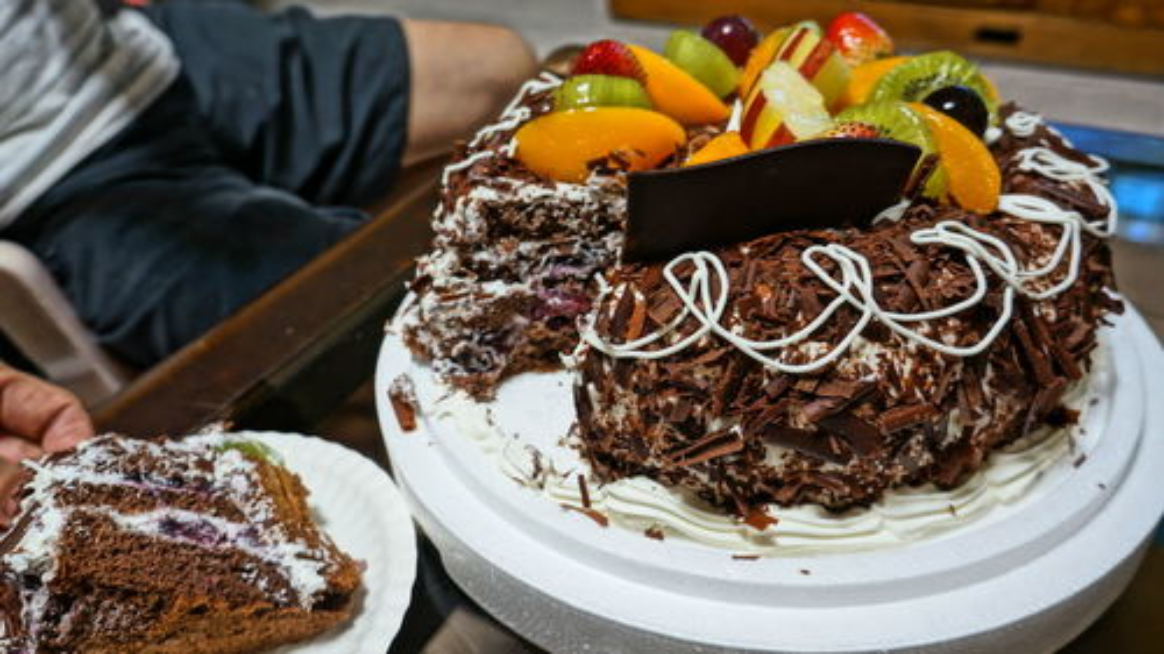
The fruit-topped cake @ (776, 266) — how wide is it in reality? Maybe 0.203 metres.
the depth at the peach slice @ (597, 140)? 0.473 metres, roughly.
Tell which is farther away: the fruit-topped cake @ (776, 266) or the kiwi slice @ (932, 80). Probably the kiwi slice.
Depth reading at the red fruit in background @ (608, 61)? It's roughly 0.498 metres from the lens.
